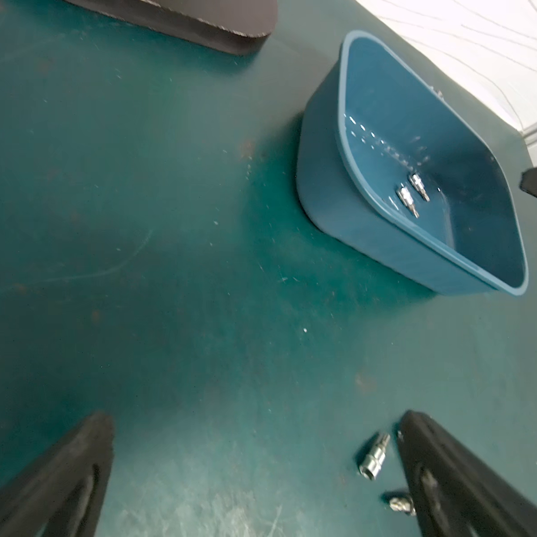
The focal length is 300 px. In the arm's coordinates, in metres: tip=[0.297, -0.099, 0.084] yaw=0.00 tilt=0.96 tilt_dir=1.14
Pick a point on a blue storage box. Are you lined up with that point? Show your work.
Blue storage box: pixel (380, 129)
Where the gripper would land if lowered vertically: (186, 415)
Error right in the image ≈ 0.174 m
Error up in the image ≈ 0.241 m
Image right, in the arm's axes = (cos(yaw), sin(yaw)) = (cos(0.00), sin(0.00)) = (1.000, 0.000)
Image up, in the arm's axes = (-sin(yaw), cos(yaw)) = (0.000, 1.000)
Move = error right × image right + error up × image up = 0.174 × (1.000, 0.000) + 0.241 × (0.000, 1.000) = (0.174, 0.241) m
New position = tip + move = (0.297, -0.099) + (0.174, 0.241) = (0.471, 0.142) m
Distance to move = √(0.174² + 0.241²) = 0.297 m
Lined up (within 0.02 m)? 0.297 ≥ 0.02, so no
